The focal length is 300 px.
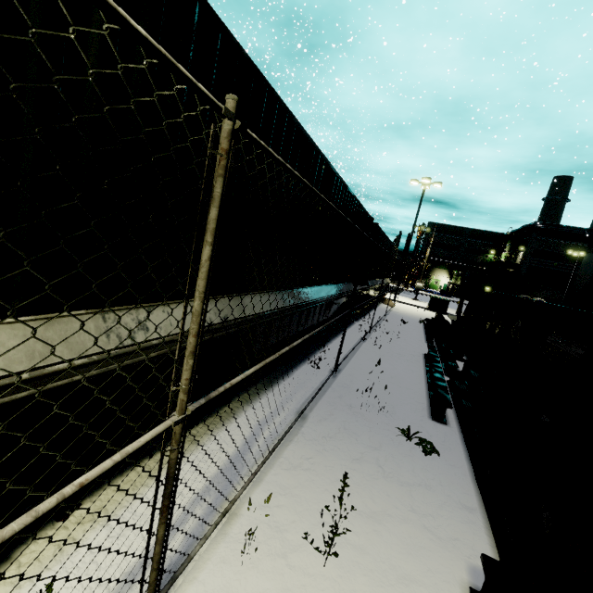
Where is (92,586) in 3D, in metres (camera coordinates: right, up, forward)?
(-1.34, -1.90, 1.94)

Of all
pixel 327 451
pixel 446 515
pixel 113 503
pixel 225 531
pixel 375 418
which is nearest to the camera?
pixel 113 503

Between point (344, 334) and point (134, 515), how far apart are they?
15.9 feet

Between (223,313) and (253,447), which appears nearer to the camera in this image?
(223,313)

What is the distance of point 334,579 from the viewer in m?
2.43

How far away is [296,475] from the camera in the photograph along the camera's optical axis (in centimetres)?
344

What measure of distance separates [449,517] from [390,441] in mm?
1292

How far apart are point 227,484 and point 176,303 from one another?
6.26 ft

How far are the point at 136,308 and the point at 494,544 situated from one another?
4218mm

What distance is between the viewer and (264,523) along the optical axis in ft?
9.11

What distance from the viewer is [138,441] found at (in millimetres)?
1393

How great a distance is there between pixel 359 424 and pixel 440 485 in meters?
1.36

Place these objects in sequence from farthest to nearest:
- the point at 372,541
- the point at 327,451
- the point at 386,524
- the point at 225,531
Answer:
the point at 327,451 → the point at 386,524 → the point at 372,541 → the point at 225,531

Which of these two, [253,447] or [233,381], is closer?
[233,381]

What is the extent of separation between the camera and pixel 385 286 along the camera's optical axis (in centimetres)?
2183

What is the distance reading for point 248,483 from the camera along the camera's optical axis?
3041 millimetres

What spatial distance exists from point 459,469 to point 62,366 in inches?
192

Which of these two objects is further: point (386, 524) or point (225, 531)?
point (386, 524)

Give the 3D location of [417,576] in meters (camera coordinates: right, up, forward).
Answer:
(1.05, -2.44, 2.58)

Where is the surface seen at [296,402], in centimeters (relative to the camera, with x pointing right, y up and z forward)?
(1, -175, 490)

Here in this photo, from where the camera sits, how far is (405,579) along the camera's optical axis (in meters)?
2.55

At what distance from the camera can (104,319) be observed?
2.06 meters

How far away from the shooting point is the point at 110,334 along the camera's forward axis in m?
2.07
